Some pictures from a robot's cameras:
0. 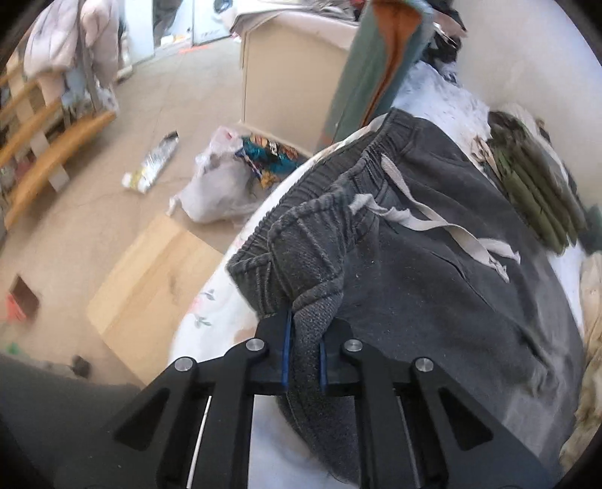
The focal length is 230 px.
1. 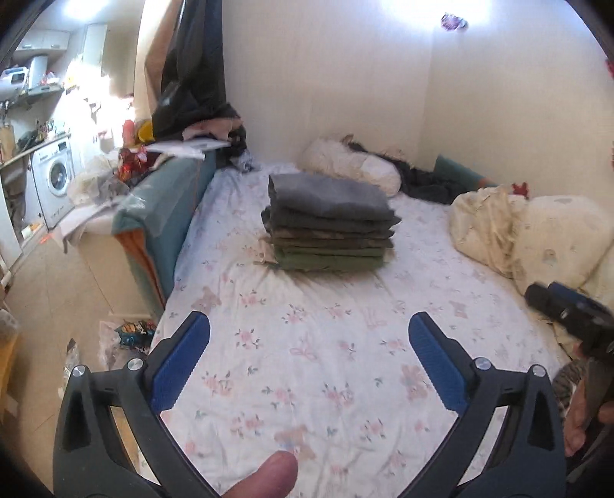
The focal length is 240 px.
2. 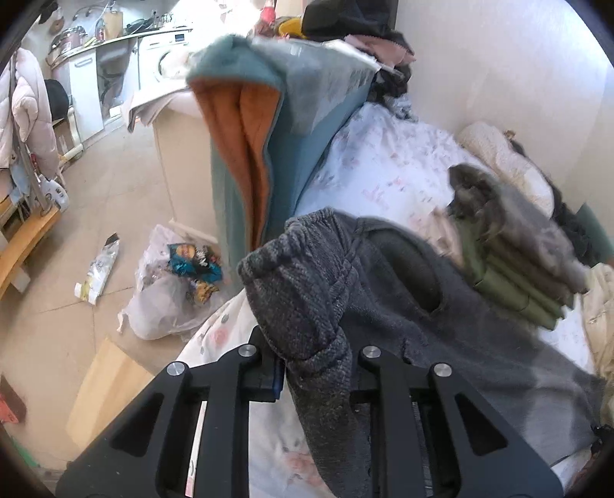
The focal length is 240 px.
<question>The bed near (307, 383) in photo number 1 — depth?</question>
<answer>33 centimeters</answer>
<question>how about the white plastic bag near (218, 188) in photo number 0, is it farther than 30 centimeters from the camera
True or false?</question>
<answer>True</answer>
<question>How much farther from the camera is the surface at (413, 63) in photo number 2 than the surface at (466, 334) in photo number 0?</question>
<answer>68 centimeters</answer>
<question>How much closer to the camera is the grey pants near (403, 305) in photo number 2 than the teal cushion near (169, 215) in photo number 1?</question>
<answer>23 centimeters</answer>
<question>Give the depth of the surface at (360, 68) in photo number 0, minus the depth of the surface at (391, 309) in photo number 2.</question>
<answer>6 centimeters</answer>
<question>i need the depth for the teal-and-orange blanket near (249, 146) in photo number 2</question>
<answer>14 centimeters</answer>
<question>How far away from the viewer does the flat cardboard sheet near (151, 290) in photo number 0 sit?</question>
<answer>43 centimeters</answer>
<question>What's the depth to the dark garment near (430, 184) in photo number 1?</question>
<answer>118 centimeters</answer>
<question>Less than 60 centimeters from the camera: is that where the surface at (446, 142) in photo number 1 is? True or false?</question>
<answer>False</answer>
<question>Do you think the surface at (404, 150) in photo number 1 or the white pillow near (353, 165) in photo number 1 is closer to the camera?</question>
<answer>The white pillow near (353, 165) in photo number 1</answer>
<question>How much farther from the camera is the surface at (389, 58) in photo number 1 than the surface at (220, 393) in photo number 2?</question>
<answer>114 centimeters</answer>
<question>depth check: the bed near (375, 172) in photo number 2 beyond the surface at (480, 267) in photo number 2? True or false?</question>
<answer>True</answer>
